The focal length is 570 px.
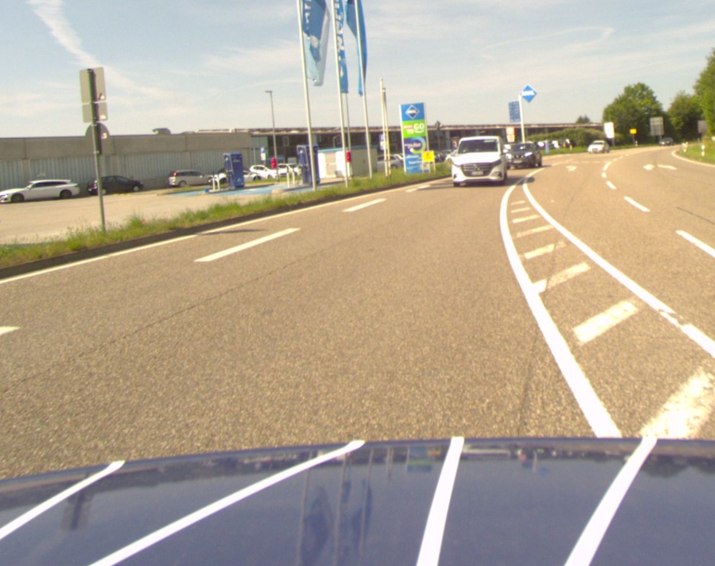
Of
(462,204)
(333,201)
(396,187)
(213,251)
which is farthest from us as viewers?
(396,187)

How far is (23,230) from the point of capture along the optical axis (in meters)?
20.8

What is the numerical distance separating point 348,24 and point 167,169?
32942mm

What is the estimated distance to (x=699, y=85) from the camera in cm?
5459

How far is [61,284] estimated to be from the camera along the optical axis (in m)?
8.57

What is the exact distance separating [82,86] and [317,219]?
5478mm

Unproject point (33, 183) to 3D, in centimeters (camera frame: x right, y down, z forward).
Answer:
(-2188, -732, 4338)

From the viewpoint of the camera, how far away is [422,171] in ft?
95.5

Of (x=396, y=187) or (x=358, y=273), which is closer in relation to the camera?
(x=358, y=273)

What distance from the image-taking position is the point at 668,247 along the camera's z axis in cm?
814

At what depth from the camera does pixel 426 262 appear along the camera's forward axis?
824 cm

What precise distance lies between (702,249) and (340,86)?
600 inches

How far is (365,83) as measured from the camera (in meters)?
22.4

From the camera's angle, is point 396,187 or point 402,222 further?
point 396,187

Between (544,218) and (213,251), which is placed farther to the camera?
(544,218)

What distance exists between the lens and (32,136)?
44827 mm

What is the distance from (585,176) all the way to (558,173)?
10.7 ft

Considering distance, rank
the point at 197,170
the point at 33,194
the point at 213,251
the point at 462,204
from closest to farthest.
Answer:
1. the point at 213,251
2. the point at 462,204
3. the point at 33,194
4. the point at 197,170

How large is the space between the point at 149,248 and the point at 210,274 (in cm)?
279

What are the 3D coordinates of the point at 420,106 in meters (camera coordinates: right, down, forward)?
(3.30, -9.02, 28.33)

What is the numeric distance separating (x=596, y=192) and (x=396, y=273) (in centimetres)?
1190

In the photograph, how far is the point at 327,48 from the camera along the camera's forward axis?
760 inches

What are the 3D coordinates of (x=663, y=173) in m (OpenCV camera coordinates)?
(14.31, -4.81, 24.10)
